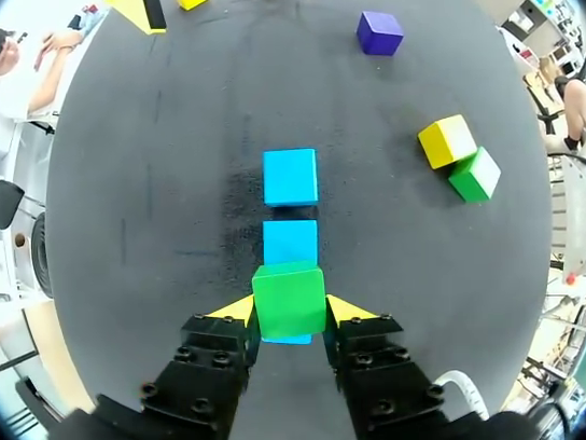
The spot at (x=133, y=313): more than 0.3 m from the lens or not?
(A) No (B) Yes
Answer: A
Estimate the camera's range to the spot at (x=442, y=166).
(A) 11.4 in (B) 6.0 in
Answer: B
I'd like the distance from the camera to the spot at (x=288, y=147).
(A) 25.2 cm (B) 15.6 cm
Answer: B
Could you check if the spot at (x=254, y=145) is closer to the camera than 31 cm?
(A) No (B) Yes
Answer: B
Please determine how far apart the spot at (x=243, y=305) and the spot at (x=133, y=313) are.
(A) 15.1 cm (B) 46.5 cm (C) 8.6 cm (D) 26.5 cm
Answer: A
